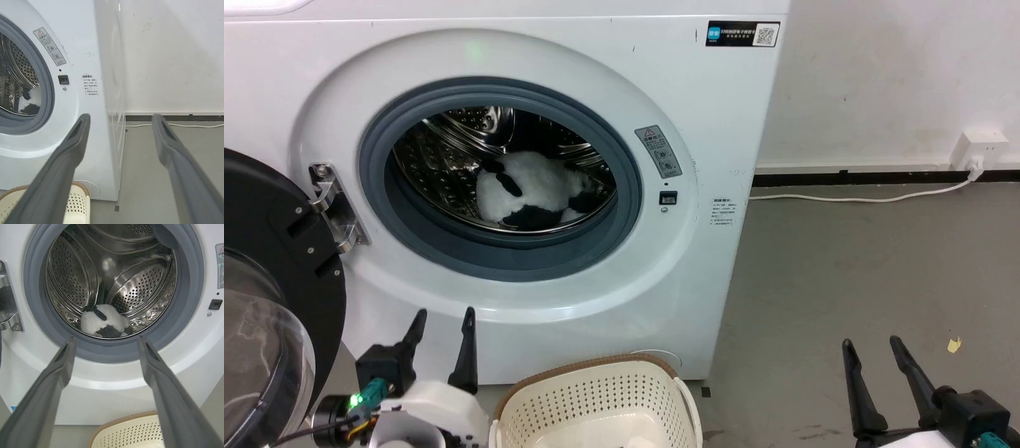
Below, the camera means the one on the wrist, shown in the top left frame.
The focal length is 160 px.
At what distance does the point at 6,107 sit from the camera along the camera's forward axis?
573mm

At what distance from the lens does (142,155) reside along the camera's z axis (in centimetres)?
77.2

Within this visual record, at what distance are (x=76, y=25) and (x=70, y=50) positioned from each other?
0.048m

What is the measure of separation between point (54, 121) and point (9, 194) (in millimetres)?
296

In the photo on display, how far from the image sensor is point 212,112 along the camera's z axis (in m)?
0.898

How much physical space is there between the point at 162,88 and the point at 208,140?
370mm

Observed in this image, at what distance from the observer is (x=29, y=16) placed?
0.303 meters

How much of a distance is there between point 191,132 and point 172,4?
0.657m

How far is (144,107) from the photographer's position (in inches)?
37.21

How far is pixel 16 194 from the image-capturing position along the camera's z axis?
0.503 metres

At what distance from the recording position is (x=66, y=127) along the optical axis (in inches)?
17.21

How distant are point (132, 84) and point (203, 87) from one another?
39.0 cm

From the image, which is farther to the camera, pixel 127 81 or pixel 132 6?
pixel 127 81

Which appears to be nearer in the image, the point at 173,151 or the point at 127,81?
the point at 173,151

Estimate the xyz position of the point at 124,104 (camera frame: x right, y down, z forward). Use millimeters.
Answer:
(65, -45, 849)

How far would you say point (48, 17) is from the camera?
0.283m

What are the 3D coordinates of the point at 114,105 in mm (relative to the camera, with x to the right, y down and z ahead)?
(7, -22, 488)

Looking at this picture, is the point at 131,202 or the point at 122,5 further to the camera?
the point at 122,5

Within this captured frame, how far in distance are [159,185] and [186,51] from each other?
64.1 cm

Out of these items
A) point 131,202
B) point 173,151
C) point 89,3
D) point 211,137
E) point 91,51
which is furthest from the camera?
point 211,137

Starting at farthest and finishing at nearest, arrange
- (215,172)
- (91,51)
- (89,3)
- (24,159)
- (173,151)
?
(215,172), (24,159), (91,51), (89,3), (173,151)

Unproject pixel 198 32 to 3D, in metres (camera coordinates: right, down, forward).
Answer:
(0.410, -0.380, 0.711)

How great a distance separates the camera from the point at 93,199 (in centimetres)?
57.5
